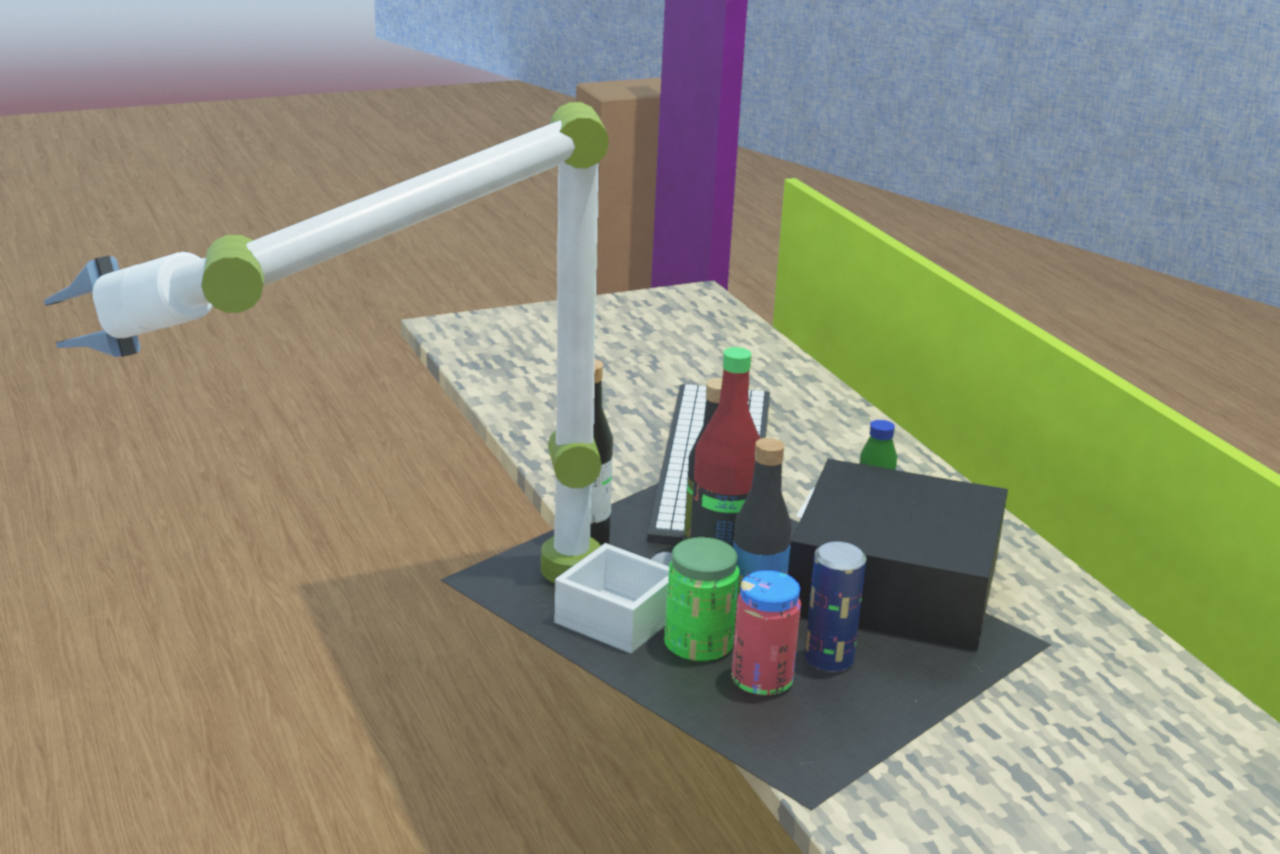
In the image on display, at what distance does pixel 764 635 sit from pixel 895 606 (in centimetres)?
20.6

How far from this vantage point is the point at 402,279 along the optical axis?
445.0cm

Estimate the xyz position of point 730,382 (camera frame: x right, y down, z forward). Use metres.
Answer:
(0.096, -0.047, 1.748)

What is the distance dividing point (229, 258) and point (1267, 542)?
117.9 cm

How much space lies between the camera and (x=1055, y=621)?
6.108 ft

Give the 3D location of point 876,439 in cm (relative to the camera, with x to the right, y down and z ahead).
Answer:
(28.5, 1.5, 198.6)

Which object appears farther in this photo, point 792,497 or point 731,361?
point 792,497

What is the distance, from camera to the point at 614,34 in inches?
234.57

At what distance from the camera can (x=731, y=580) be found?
1.723 m

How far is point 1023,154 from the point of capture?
16.218 ft

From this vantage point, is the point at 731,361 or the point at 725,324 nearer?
the point at 731,361

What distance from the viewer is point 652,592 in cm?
177.4

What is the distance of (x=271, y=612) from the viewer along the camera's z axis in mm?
2963

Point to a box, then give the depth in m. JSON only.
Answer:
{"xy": [907, 548], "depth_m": 1.803}

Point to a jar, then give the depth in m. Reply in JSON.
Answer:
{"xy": [701, 599], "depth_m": 1.717}

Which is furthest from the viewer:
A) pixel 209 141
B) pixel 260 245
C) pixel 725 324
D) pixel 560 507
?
pixel 209 141

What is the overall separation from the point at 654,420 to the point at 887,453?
16.08 inches

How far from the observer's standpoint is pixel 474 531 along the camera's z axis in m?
3.253

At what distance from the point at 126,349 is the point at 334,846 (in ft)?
3.505
